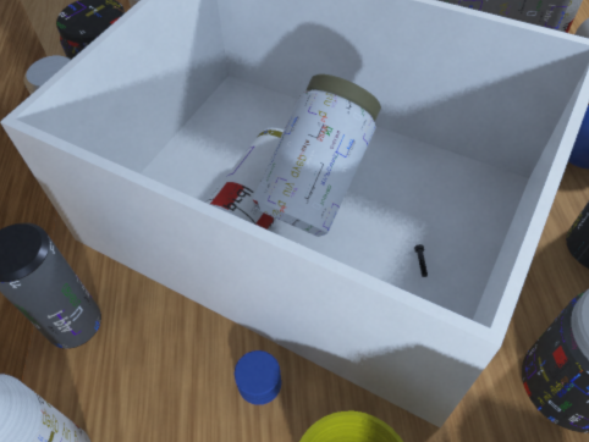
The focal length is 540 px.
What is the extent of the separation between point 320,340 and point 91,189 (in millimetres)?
223

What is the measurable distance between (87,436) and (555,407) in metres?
0.377

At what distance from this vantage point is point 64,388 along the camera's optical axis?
0.471 m

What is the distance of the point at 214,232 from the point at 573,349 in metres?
0.262

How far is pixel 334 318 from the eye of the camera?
0.390 meters

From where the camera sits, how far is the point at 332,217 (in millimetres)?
477

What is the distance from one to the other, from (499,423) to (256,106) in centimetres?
43.5

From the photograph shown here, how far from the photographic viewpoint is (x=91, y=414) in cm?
45.8

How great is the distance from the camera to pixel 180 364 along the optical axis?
482 millimetres

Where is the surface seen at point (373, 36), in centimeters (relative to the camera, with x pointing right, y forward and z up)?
(7.9, 55.5, 18.7)

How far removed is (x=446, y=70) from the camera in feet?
1.783

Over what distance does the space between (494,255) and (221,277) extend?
0.273 meters

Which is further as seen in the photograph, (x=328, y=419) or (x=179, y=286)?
(x=179, y=286)

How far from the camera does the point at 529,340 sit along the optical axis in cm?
49.0

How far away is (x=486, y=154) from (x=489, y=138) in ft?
0.075

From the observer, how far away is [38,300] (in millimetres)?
416

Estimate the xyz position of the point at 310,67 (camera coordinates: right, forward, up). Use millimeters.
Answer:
(19, 627, 176)

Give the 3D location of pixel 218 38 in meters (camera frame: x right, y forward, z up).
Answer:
(-0.092, 0.651, 0.219)

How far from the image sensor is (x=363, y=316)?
36.6 cm
